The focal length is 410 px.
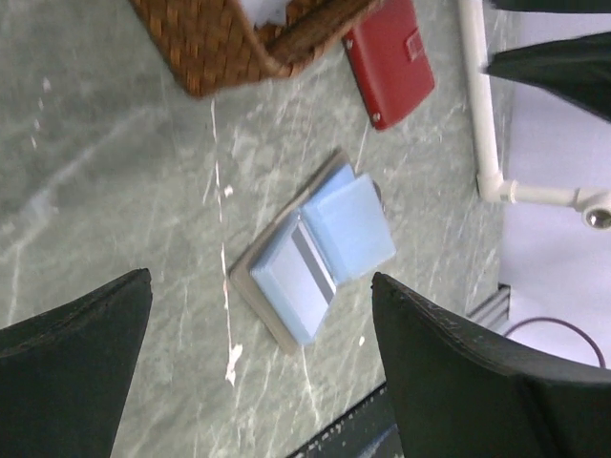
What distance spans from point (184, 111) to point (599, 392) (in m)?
0.254

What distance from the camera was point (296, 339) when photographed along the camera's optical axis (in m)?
0.346

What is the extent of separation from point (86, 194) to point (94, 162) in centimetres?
1.8

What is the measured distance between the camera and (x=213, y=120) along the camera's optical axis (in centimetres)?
27.3

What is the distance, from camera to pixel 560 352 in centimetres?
77.8

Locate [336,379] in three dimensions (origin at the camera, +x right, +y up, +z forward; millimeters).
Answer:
(31, -154, 423)

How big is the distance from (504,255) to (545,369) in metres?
0.817

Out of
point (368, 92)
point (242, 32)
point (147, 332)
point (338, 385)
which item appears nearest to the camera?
point (242, 32)

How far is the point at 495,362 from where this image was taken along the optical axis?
0.074 m

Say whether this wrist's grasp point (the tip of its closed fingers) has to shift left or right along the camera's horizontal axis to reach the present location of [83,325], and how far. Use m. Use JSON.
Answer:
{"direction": "left", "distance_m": 0.036}

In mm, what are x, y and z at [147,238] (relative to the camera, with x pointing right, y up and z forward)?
(-98, -6, 249)

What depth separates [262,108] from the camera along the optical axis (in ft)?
0.993

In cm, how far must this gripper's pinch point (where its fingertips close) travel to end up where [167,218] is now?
13.3

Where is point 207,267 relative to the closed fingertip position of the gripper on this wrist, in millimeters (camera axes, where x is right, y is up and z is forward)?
(-52, -9, 137)

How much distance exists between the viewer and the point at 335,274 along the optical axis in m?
0.379

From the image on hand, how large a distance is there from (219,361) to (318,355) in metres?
0.121

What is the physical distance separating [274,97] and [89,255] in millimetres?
174

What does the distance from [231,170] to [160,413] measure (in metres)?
0.175

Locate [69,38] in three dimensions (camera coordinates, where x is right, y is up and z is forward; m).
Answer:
(-0.121, 0.098, 0.202)

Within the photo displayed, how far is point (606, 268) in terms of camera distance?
0.706 m

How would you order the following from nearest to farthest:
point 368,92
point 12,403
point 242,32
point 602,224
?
1. point 12,403
2. point 242,32
3. point 368,92
4. point 602,224

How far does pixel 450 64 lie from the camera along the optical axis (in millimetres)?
512

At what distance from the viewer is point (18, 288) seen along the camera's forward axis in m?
0.200

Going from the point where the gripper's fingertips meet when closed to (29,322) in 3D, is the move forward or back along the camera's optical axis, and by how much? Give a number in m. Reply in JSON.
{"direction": "back", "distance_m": 0.058}

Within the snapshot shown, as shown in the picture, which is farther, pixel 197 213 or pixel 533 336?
pixel 533 336

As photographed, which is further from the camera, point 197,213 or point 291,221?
point 291,221
